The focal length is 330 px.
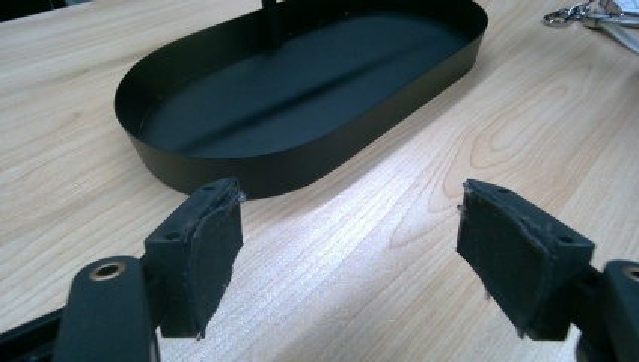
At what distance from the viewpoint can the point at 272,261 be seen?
14.9cm

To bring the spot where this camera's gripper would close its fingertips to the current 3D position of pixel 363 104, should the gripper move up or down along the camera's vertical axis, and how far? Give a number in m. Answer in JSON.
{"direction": "up", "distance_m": 0.061}

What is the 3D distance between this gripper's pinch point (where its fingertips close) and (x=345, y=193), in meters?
0.063

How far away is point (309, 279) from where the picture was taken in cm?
14.4

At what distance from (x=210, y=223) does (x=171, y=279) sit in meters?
0.015

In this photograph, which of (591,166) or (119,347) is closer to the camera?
(119,347)

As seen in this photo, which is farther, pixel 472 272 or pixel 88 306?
pixel 472 272

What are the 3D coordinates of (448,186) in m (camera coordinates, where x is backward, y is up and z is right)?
(-0.178, -0.003, 0.070)

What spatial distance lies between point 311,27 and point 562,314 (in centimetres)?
30.8

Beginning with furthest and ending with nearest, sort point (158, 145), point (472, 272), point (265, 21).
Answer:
point (265, 21) > point (158, 145) > point (472, 272)

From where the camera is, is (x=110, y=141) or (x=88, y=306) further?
(x=110, y=141)

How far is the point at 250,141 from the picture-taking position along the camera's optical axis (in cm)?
20.5

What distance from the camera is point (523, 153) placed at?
0.195m

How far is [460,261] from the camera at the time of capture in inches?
5.82

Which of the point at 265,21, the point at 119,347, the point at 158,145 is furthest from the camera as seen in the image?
the point at 265,21

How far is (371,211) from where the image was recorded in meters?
0.168

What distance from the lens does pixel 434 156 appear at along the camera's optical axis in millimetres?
195

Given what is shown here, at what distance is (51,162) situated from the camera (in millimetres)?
196

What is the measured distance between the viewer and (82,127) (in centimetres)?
21.9

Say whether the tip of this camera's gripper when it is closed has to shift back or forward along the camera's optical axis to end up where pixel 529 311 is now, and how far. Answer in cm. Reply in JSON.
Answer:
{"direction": "back", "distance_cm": 4.4}

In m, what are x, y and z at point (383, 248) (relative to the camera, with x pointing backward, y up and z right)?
(-0.153, -0.031, 0.030)

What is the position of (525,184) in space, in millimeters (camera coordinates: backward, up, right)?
(-178, -2, 112)

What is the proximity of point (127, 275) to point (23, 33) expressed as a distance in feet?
1.316

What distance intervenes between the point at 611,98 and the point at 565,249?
243 millimetres

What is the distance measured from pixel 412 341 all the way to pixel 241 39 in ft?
0.816

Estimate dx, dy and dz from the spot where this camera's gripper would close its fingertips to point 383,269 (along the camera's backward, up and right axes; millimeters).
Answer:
(-33, -32, 19)
